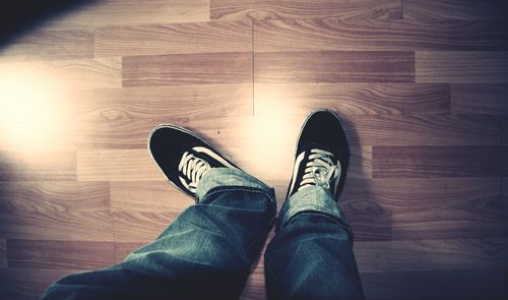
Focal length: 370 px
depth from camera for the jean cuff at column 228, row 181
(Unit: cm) about 78.4 cm
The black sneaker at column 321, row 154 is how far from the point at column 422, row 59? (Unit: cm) about 32.7 cm
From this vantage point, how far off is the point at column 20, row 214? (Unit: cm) about 92.6 cm
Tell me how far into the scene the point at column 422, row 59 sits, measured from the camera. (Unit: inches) about 34.4 in
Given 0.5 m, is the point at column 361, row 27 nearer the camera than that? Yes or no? no
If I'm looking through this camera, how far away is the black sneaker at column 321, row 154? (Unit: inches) about 35.2 in
